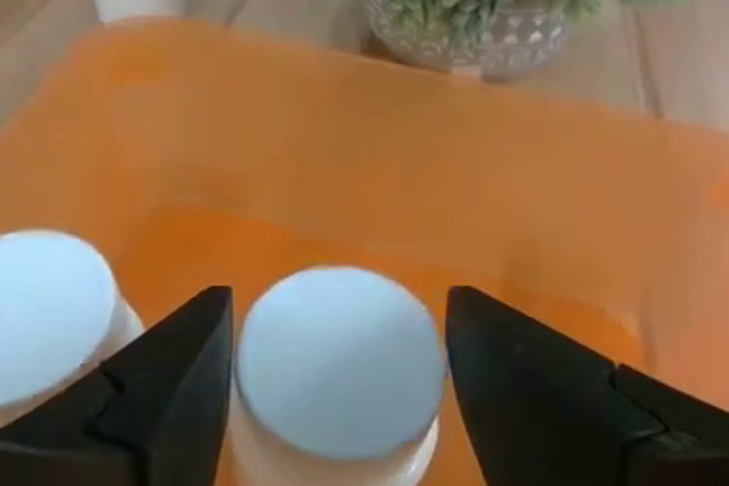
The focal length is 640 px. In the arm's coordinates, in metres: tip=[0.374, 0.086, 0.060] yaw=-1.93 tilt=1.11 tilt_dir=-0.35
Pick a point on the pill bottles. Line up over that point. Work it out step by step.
Pill bottles: pixel (333, 376)
Where the gripper would land: (354, 323)
Offset right in the picture ≈ -0.004 m
Offset up in the picture ≈ -0.014 m
Picture right, in the arm's axes = (cos(yaw), sin(yaw)) = (cos(-1.93), sin(-1.93)) = (-0.352, -0.936)
Picture up, in the arm's axes = (-sin(yaw), cos(yaw)) = (0.936, -0.352)
Move = offset right * picture right + offset up * picture up = -0.004 * (-0.352, -0.936) + (-0.014) * (0.936, -0.352) = (-0.012, 0.009) m
Goal = tip + move = (0.374, 0.086) + (-0.012, 0.009) = (0.362, 0.095) m
Length of the move = sqrt((-0.012)^2 + 0.009^2) = 0.015 m
Lined up before moving (within 0.02 m)? 0.015 < 0.02, so yes
